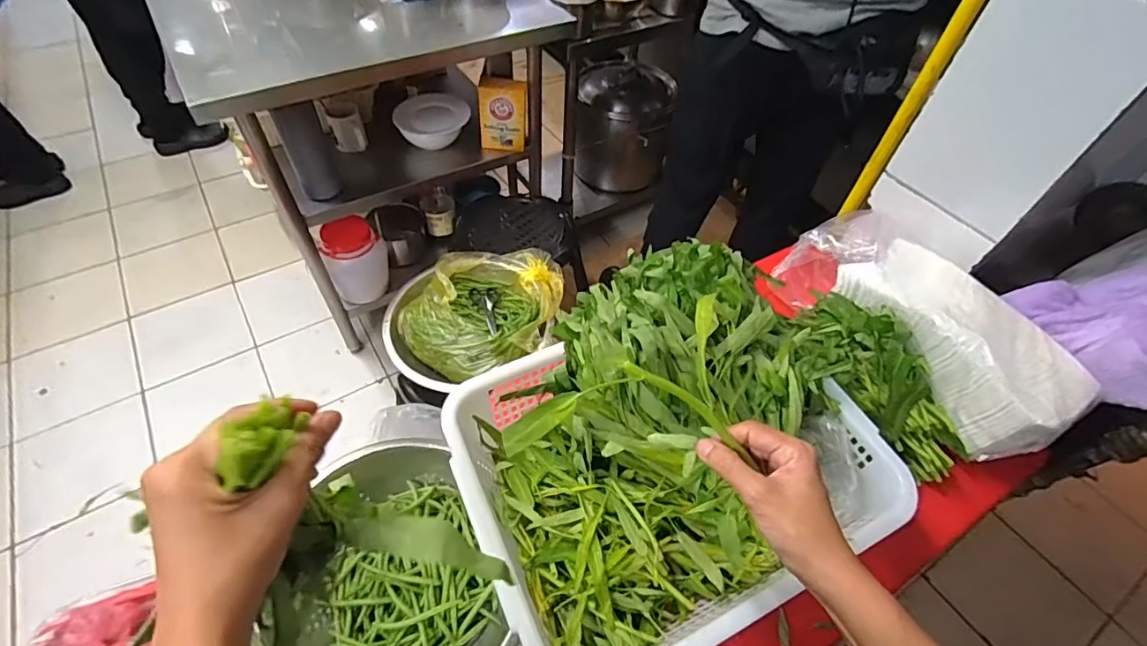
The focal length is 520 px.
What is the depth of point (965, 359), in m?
0.66
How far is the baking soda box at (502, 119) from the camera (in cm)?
135.0
